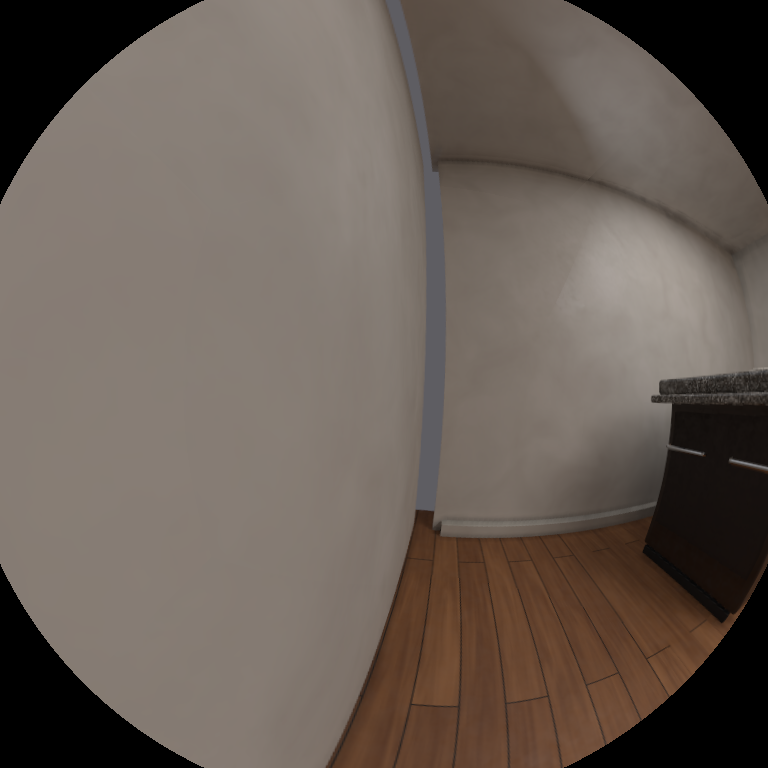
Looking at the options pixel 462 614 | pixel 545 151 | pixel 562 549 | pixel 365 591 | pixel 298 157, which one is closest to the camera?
pixel 298 157

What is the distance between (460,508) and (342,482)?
1.32 m

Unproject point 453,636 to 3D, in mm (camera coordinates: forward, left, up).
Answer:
(538, -235, -854)

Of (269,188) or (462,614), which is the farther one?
(462,614)

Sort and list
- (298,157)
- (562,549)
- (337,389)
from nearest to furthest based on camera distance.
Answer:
(298,157) < (337,389) < (562,549)

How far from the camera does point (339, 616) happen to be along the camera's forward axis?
0.24m

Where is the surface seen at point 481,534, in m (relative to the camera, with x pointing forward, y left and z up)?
(1.224, -0.562, -0.868)

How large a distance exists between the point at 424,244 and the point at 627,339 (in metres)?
1.48

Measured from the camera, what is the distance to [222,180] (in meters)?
0.08

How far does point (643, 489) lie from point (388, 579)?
1.87m

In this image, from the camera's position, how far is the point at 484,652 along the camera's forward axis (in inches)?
17.32

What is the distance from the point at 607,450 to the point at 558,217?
1605mm

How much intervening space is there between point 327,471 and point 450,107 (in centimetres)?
203.8

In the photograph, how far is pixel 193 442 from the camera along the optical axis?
8.7 centimetres

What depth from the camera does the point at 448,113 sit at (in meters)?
0.96

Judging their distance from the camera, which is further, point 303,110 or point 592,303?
point 592,303

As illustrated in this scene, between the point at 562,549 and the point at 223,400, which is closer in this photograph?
the point at 223,400

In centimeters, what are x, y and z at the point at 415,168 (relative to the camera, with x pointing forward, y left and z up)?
(93.5, -15.5, 105.7)

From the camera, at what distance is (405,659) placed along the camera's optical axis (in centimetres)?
45.1

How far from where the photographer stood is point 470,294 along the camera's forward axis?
1.37 meters

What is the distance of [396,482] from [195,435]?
24.11 inches

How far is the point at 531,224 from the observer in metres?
1.28

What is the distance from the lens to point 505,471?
4.211 ft
